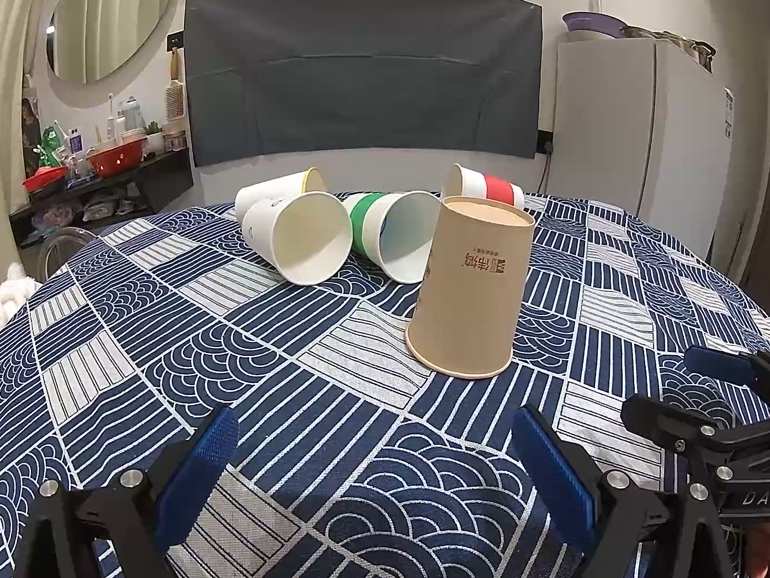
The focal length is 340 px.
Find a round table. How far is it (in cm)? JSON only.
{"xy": [99, 372], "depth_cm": 17.4}
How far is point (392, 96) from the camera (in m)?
0.875
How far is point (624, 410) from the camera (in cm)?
12.1
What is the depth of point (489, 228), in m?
0.147
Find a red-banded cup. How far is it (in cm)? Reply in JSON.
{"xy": [485, 187], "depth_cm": 35.7}
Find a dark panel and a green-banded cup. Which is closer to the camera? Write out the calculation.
Dark panel: at (364, 68), depth ~ 81.7 cm
Green-banded cup: at (394, 234), depth ~ 30.8 cm
Comparison: 30.8 < 81.7
Closer: green-banded cup
